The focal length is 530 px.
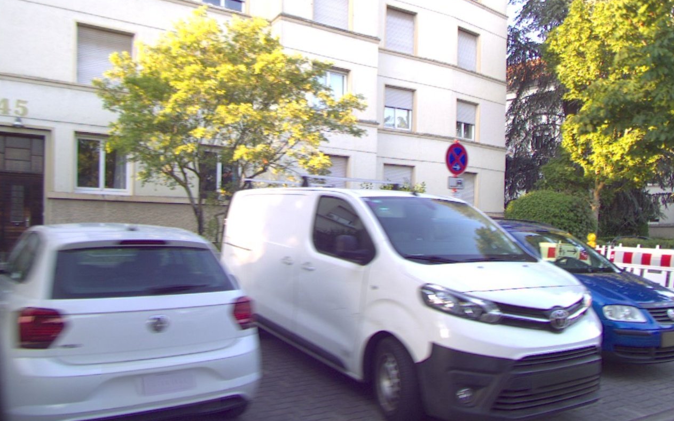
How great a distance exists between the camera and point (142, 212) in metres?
15.6

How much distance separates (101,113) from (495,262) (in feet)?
45.0

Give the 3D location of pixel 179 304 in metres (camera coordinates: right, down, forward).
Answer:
(-1.02, 0.58, 3.33)

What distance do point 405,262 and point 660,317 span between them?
3519 mm

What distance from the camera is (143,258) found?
11.5 feet

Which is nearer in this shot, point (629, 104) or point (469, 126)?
point (629, 104)

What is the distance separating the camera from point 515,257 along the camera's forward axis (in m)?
4.67

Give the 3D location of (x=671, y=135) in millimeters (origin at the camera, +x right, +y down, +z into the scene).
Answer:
(6102, -1301, 10063)

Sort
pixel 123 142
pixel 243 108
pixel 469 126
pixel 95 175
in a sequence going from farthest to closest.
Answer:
pixel 469 126 > pixel 95 175 > pixel 123 142 > pixel 243 108

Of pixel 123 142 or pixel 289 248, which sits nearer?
pixel 289 248

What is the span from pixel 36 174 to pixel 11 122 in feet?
4.90

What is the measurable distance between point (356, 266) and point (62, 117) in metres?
13.1

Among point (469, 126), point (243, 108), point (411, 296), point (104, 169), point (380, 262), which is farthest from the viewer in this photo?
point (469, 126)

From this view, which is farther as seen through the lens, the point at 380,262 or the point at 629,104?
the point at 629,104

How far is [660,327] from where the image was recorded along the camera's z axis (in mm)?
5895

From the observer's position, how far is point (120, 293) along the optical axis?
10.7 ft

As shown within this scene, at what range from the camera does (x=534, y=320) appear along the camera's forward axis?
12.8 feet

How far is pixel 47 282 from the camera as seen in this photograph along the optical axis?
3.10 metres

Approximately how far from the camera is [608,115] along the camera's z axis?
10.5 m

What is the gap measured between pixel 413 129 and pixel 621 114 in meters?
11.5

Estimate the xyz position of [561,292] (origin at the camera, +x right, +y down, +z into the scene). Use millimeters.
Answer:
(1724, 615, 4144)

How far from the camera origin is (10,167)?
1397 centimetres

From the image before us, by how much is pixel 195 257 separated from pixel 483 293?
7.09 feet
